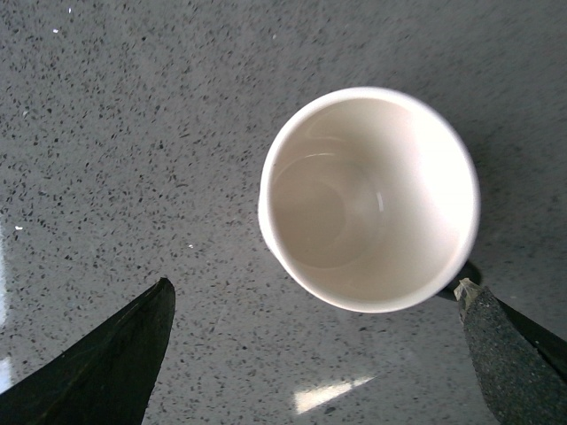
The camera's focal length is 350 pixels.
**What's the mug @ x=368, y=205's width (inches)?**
I'd say 3.7 inches.

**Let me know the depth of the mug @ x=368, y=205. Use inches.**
Roughly 9.1 inches from the viewpoint.

